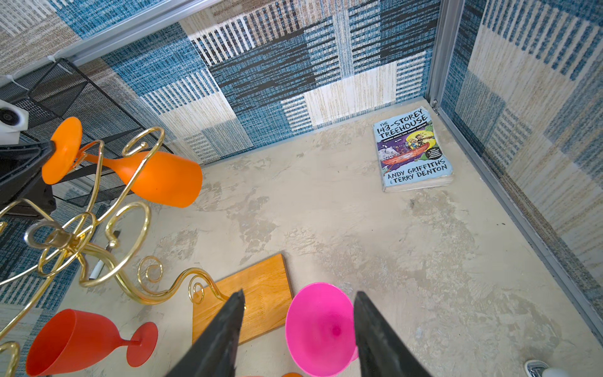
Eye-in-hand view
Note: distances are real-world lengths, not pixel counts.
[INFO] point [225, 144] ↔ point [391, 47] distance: 54.8 centimeters
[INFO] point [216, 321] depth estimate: 7.5 centimeters
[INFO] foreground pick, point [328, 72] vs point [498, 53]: Point [498, 53]
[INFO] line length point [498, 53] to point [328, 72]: 34.0 centimeters
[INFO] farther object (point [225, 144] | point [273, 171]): Point [225, 144]
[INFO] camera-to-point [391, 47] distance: 52.8 centimeters
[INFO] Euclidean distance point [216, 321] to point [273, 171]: 55.3 centimeters
